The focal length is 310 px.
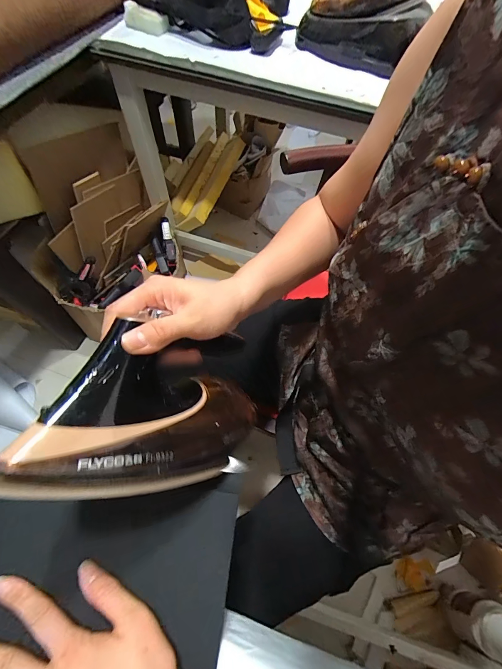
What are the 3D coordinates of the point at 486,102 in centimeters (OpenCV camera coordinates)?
(13.3, -13.1, 17.5)

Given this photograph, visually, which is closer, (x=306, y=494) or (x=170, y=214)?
(x=306, y=494)

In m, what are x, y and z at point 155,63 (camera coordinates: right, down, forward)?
(-0.208, -0.590, 0.679)

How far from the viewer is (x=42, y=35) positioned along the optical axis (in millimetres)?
685

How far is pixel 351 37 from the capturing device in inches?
26.05

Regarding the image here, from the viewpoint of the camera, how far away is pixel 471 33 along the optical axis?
17.8 cm

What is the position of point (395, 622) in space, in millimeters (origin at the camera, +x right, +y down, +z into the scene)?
(377, 750, 781)

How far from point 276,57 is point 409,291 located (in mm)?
806

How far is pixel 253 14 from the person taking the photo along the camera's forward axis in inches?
26.11

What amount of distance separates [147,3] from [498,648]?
166.1 centimetres

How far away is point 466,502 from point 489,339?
112 millimetres

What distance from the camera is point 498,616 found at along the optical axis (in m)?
0.691

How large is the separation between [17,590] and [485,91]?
0.479m

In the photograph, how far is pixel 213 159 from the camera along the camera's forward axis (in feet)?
3.998

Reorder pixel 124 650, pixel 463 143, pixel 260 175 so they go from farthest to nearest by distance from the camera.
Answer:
1. pixel 260 175
2. pixel 124 650
3. pixel 463 143

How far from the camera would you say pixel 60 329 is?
3.432 ft

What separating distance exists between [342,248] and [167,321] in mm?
190

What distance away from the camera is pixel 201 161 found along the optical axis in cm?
122.1

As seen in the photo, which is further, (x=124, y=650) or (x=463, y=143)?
(x=124, y=650)

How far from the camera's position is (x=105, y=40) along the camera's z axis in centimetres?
71.4

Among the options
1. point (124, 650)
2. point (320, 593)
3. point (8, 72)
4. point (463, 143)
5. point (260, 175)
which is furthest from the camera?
point (260, 175)

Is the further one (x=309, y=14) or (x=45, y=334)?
(x=45, y=334)

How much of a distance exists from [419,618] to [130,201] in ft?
4.804
